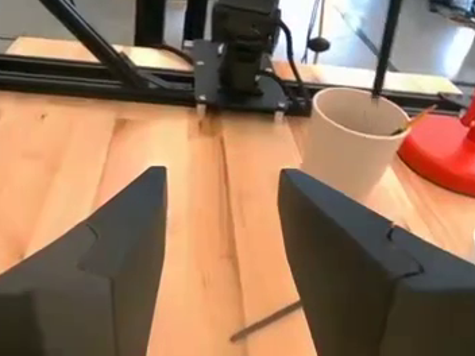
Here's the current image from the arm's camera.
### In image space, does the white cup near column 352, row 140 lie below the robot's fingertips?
No.

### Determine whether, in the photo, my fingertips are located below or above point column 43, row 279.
The fingertips appear above point column 43, row 279 in the photo.

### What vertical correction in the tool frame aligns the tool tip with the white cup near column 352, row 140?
In gripper coordinates, the vertical correction needed to align with the white cup near column 352, row 140 is 3.3 inches down.

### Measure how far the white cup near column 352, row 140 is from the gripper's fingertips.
The gap between the jaw tips and the white cup near column 352, row 140 is about 11.3 inches.

